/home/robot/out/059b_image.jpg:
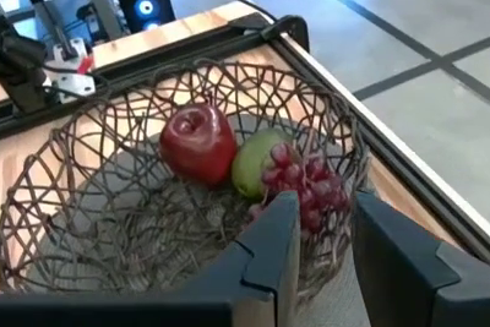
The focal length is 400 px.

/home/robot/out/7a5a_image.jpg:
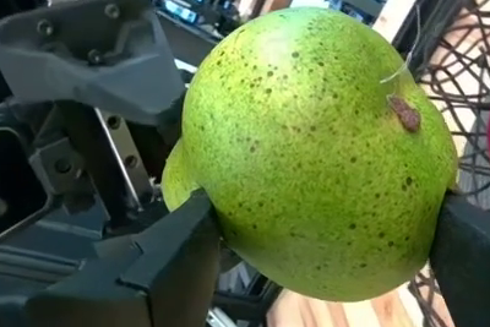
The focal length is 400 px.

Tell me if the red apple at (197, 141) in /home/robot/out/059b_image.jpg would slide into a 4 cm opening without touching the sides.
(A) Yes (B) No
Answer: B
